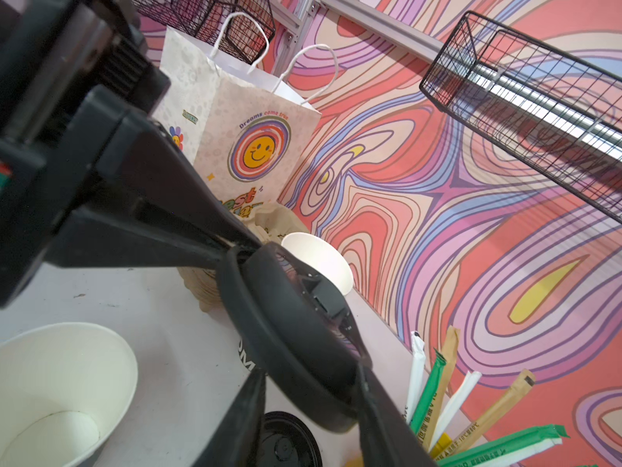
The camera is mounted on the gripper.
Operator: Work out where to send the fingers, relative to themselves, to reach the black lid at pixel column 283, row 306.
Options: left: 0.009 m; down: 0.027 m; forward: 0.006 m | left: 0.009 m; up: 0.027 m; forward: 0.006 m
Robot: left: 0.009 m; up: 0.027 m; forward: 0.006 m
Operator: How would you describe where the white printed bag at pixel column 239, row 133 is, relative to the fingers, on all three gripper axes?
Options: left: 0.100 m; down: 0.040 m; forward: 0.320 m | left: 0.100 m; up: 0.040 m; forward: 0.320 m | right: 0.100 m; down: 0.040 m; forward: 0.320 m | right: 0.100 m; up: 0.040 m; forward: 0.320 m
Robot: left: 0.100 m; up: 0.040 m; forward: 0.320 m
